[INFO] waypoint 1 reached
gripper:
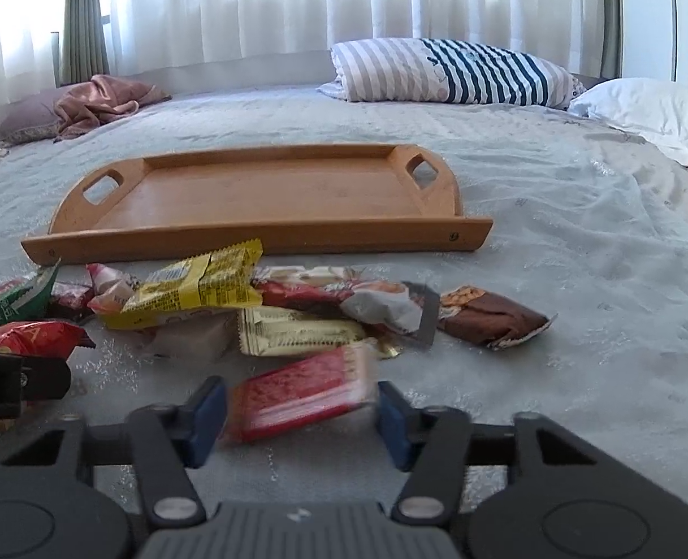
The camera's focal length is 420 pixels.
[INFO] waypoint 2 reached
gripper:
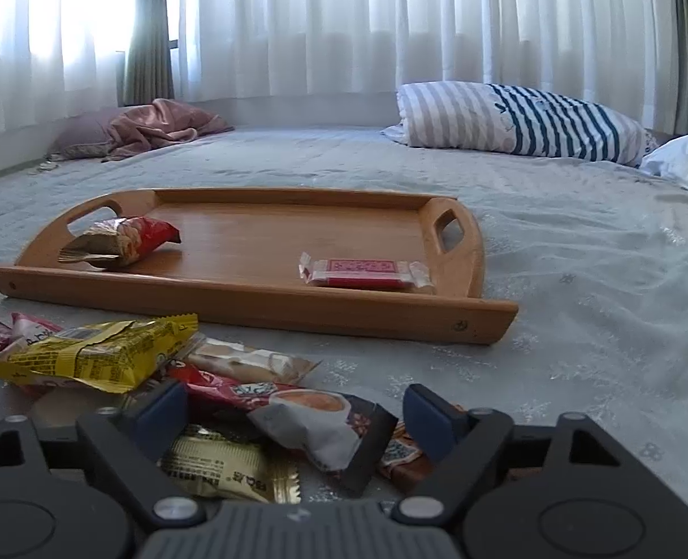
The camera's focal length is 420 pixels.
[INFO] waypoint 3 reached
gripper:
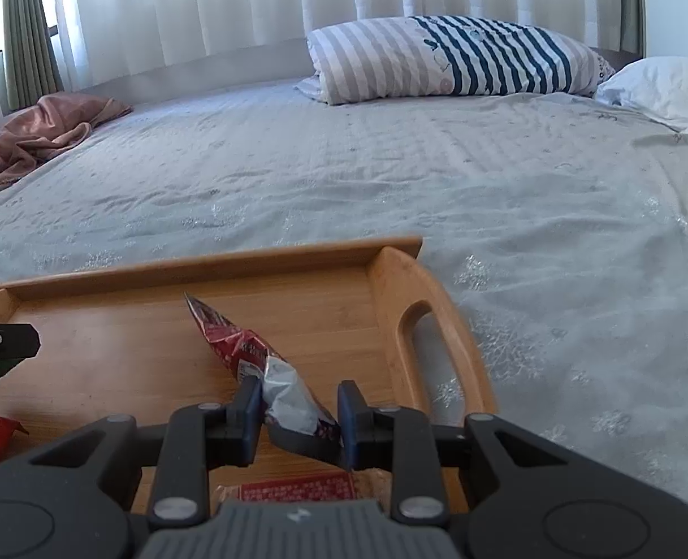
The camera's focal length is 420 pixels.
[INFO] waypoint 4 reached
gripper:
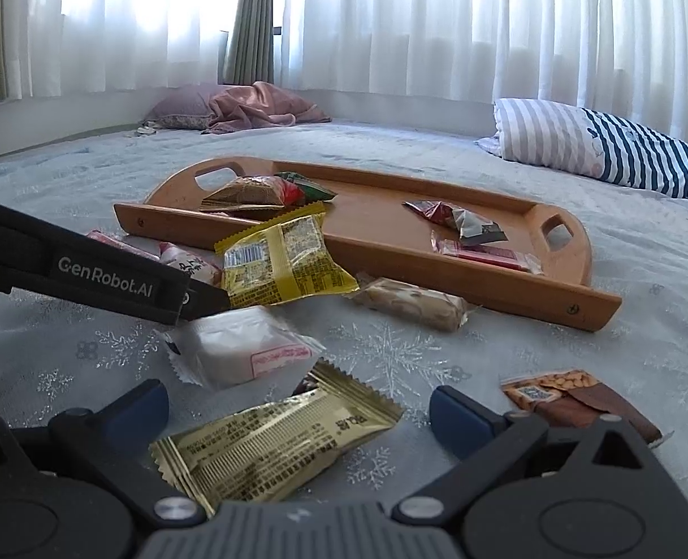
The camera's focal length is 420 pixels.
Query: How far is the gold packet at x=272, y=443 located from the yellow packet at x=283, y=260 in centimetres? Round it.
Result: 12 cm
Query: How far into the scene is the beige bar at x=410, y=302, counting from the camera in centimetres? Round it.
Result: 22 cm
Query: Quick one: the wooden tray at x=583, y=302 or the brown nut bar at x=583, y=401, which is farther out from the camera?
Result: the wooden tray
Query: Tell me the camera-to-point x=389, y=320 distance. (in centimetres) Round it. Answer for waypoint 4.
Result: 22 cm
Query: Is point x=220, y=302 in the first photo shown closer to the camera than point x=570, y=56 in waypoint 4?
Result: yes
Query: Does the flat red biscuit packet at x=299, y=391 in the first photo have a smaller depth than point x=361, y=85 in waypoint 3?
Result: yes
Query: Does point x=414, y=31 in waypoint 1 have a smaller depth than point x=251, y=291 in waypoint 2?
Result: no
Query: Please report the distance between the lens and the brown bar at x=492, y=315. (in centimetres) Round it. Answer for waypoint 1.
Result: 21 cm
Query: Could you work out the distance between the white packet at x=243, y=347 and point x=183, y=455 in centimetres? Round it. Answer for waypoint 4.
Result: 5 cm
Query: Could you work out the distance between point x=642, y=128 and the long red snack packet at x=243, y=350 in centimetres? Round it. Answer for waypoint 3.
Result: 95 cm
